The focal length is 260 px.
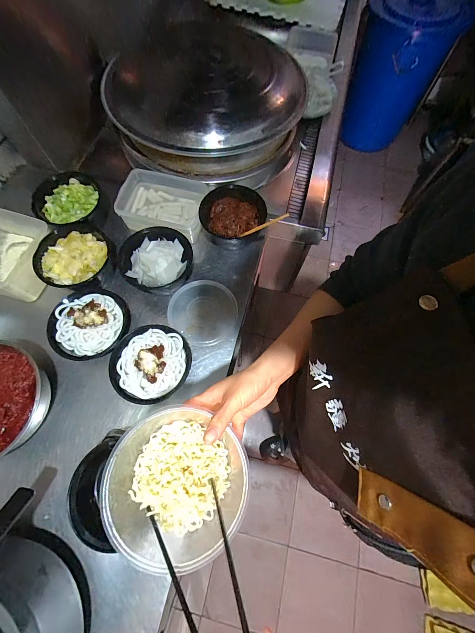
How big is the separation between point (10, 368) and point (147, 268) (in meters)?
0.365

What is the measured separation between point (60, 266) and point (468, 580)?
2.527 feet

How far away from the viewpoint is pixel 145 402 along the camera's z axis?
0.551 metres

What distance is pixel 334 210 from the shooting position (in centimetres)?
196.0

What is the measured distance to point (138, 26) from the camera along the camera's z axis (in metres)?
0.650

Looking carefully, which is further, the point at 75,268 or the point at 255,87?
the point at 255,87

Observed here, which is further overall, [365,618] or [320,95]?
[365,618]

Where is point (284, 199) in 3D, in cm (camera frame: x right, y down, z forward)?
(20.9, -52.1, 117.7)

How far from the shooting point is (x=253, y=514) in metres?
1.228

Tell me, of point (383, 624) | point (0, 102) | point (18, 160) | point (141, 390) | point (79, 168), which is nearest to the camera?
point (141, 390)

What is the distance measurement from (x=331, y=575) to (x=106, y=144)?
6.331 ft

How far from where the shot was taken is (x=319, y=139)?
1.056 meters

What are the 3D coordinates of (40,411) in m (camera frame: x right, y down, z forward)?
(-0.425, 0.205, 0.570)

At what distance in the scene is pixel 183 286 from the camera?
689mm

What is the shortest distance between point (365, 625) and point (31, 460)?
1.432 meters

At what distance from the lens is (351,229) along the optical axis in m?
1.979

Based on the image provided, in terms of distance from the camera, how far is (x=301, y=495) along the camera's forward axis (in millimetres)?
1274

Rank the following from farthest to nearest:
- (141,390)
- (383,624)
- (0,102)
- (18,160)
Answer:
(383,624), (18,160), (0,102), (141,390)

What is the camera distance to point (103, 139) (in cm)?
90.3

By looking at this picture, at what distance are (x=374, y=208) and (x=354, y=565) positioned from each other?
7.299ft

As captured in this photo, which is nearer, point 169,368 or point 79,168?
point 169,368

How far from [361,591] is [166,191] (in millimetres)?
1719

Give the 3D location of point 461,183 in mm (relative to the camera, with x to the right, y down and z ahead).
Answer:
(1041, -619, 1230)
